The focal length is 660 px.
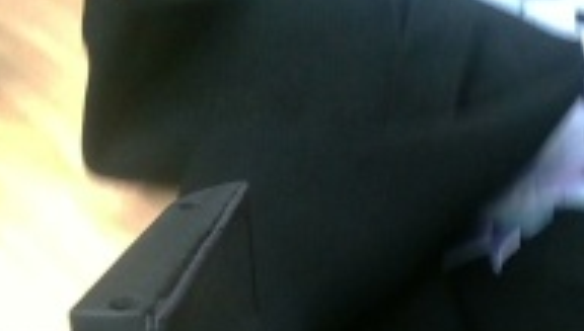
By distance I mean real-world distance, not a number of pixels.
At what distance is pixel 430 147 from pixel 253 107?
0.06 meters

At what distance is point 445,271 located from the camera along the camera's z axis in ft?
0.60

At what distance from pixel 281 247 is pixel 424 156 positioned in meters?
0.05

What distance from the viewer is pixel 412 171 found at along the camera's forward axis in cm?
18.5

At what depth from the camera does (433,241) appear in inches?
7.11

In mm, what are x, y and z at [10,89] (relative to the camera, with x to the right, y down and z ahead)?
(-109, -30, 284)

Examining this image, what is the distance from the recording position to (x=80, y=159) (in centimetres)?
25.1

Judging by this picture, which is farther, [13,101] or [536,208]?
[13,101]

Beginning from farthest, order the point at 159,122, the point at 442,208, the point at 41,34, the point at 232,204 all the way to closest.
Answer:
1. the point at 41,34
2. the point at 159,122
3. the point at 442,208
4. the point at 232,204

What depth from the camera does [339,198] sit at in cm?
18.8

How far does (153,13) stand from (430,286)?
5.16 inches

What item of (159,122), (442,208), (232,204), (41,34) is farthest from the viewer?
(41,34)

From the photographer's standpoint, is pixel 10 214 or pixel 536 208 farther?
pixel 10 214

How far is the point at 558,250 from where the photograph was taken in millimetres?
176

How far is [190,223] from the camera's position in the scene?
0.09 metres

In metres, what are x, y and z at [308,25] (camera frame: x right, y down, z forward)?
(0.006, -0.047, 0.226)

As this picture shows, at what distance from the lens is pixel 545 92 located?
0.631 feet

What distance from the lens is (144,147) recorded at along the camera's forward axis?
23.4 cm

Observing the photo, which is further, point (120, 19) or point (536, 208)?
point (120, 19)

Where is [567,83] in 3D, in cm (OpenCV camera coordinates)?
(8.5, -2.5, 19.3)

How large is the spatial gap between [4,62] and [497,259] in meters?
0.22

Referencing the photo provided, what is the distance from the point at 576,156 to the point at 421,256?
57 millimetres

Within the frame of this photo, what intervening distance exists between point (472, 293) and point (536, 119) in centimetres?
5.5
